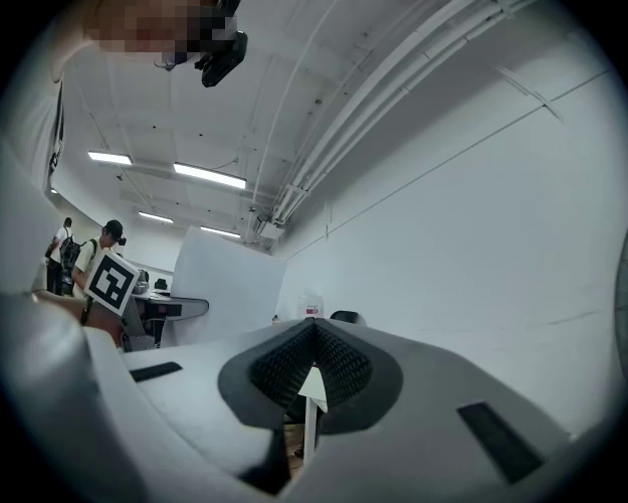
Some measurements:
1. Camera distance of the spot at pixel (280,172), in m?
3.07
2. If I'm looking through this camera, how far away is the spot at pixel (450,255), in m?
0.73
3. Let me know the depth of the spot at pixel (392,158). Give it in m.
1.26
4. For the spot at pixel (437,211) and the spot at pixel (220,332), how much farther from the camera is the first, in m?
0.58
